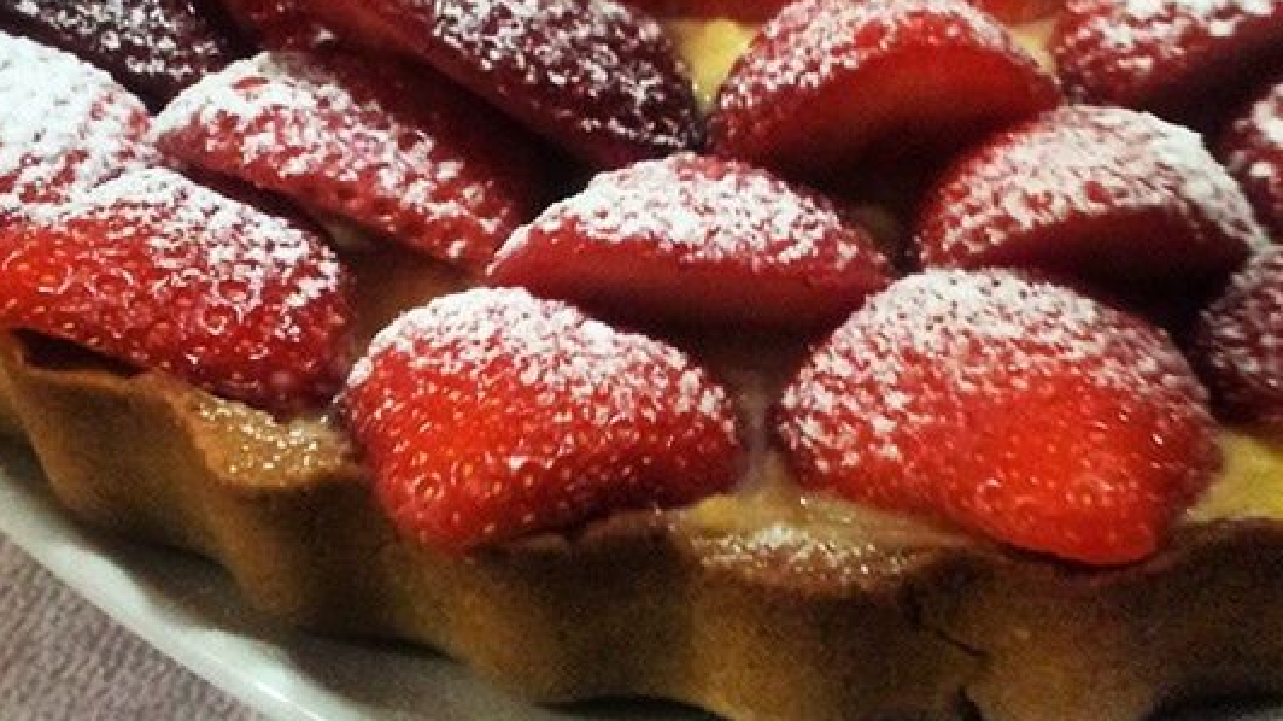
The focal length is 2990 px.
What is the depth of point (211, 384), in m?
0.26
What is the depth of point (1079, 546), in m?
0.24
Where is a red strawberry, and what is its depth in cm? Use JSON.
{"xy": [1006, 415], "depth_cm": 24.5}
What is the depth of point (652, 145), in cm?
28.2
